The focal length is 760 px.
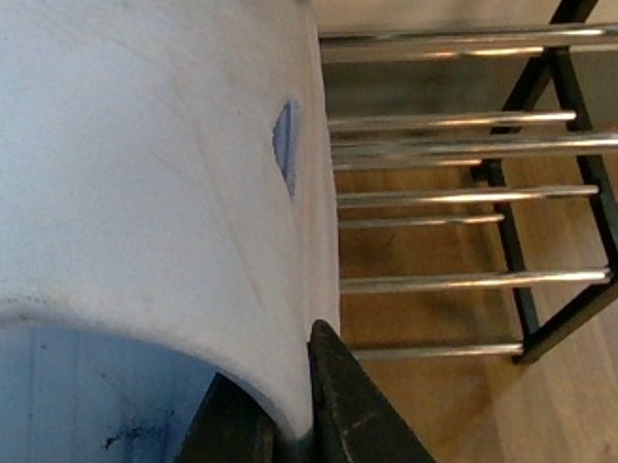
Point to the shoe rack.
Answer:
[528,36]

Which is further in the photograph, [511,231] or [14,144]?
[511,231]

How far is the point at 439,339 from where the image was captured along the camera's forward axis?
2.066 ft

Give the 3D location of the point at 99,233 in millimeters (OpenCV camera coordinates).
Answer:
(-21, 0, 73)

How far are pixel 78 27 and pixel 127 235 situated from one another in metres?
0.036

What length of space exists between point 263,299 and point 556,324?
51.9 centimetres

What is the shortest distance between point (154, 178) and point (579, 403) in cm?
59.0

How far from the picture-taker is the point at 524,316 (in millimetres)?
616

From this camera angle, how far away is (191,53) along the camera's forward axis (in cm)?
10.5

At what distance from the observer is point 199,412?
0.078 m

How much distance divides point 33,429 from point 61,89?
6.8cm

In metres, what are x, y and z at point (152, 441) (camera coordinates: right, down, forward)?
(-0.028, 0.037, 0.134)

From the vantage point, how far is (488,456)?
0.586 m

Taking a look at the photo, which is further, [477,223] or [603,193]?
[477,223]

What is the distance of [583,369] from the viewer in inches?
24.58

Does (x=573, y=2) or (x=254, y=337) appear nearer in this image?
(x=254, y=337)

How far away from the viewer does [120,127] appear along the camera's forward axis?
0.275ft

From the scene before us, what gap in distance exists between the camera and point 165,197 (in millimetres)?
81
